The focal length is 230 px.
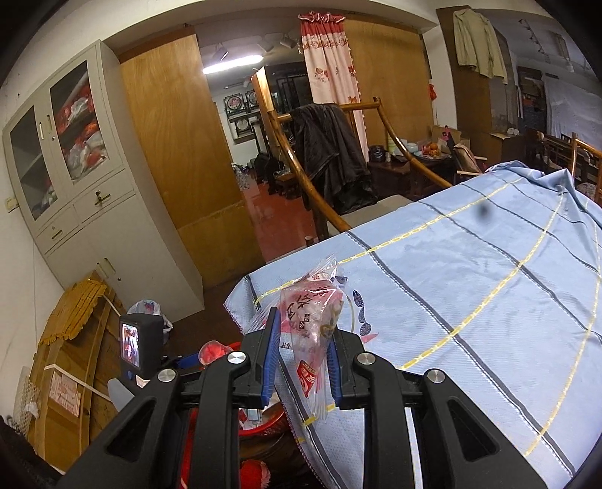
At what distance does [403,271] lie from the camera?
270mm

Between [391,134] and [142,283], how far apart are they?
5.035 ft

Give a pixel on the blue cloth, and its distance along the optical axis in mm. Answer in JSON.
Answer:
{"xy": [470, 286], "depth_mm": 225}

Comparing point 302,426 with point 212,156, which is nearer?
point 302,426

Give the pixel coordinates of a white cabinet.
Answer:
(87, 196)

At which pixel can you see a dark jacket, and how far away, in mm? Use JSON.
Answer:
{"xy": [331, 158], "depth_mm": 808}

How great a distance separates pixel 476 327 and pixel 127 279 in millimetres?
1475

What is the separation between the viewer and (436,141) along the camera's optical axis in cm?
190.9

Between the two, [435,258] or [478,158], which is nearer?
[435,258]

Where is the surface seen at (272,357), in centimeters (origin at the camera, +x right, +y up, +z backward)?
(-1.2, -4.0, -8.5)

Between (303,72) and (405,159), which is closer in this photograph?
(405,159)

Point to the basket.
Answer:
(263, 421)

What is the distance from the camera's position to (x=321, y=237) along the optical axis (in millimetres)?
825

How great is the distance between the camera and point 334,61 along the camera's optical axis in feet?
4.087

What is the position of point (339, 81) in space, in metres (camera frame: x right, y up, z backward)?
(0.270, 1.304, -1.347)

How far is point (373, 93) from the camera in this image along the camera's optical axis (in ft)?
4.980

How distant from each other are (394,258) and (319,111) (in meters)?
0.715

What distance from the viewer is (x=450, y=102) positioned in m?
1.611

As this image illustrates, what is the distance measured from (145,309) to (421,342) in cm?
144.0

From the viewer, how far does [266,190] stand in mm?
3699

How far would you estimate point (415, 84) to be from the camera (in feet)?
5.272
